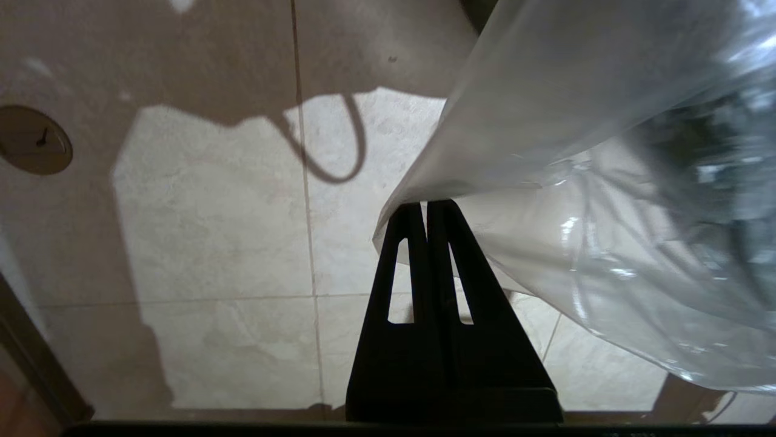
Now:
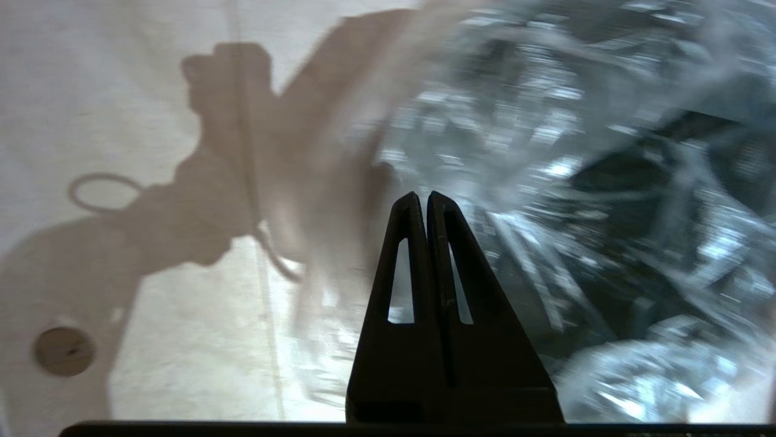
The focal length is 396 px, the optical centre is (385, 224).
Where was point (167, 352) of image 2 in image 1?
[169, 160]
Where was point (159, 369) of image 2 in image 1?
[160, 181]
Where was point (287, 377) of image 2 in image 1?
[320, 211]
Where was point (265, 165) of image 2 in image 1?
out of view
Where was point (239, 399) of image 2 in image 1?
[261, 229]
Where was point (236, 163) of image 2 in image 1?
out of view
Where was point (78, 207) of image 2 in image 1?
out of view
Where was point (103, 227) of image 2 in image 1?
out of view
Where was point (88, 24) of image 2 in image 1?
out of view
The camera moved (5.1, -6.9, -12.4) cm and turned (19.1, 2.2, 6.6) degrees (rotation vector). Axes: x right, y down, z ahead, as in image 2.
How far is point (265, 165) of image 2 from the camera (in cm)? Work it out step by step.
Match in image 1: out of view, so can't triangulate
Depth by eye ≈ 45.0 cm
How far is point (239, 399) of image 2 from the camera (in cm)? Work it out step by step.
Match in image 1: (261, 229)
Lens distortion: small
With the camera's turn undone = (261, 229) rotated by (-19.1, -2.2, -6.6) degrees = (244, 384)
Shift in y = 384 − 399 = -15 px
Pixels from centre = 384 − 224 = 160 px
Depth = (focal length × move down − pixels from centre × move ahead) ÷ shift = (396 × (-6.9) − 160 × (-12.4)) ÷ (-15) = (-2732.4 − (-1984)) ÷ (-15) = -748.4 ÷ (-15) = 49.9 cm
